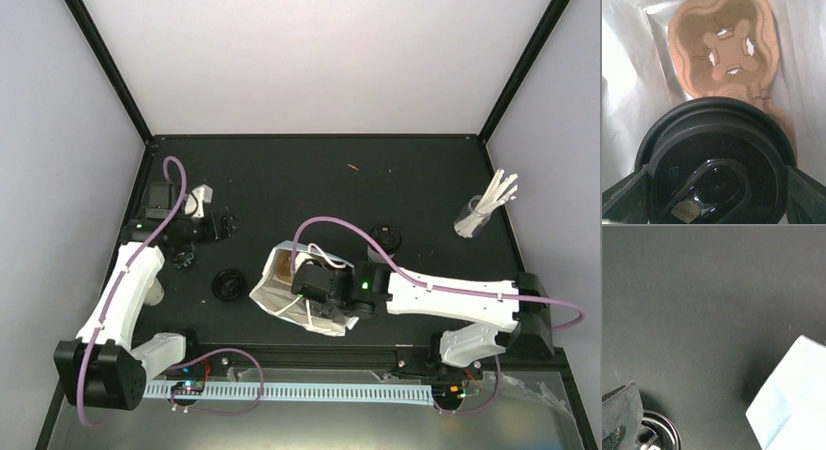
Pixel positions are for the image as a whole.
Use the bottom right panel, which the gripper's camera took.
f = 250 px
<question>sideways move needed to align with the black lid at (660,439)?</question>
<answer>0.090 meters to the left.</answer>
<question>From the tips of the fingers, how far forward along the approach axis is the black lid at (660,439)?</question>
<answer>0.087 meters.</answer>
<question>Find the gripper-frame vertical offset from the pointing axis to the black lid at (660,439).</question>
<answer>0.138 meters down.</answer>
